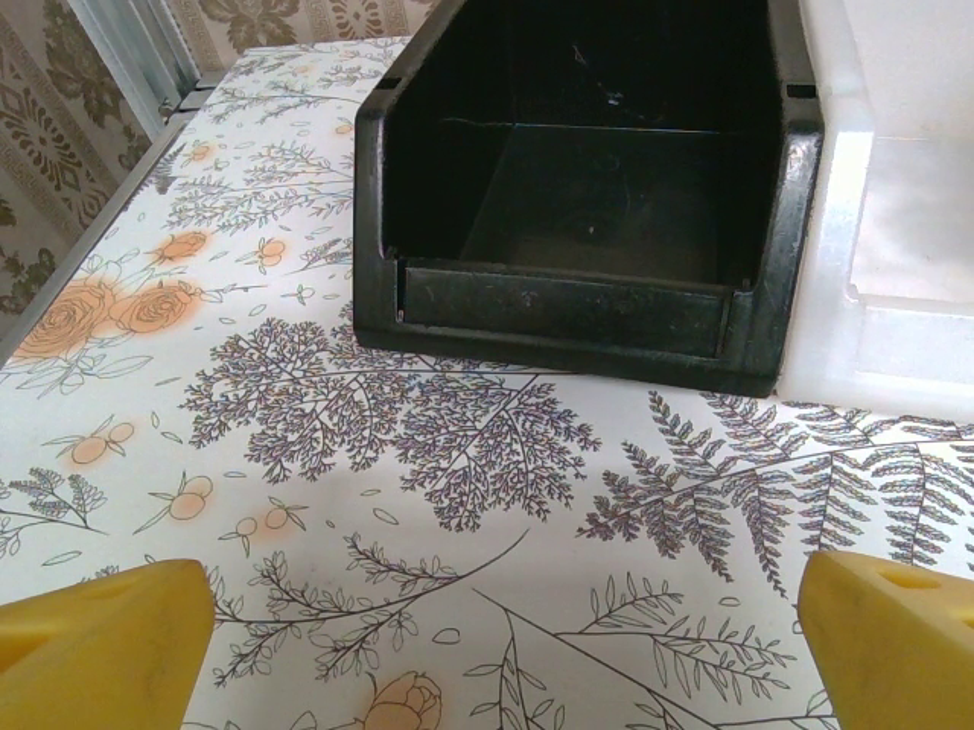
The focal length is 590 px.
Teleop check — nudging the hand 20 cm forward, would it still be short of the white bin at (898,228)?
No.
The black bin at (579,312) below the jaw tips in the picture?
No.
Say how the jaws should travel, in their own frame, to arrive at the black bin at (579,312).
Right: 2.2 cm, up: 1.4 cm and forward: 8.5 cm.
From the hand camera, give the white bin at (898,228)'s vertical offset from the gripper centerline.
Up: 2.2 cm.
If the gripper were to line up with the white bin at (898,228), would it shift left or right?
Right.
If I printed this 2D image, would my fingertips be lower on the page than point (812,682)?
No.
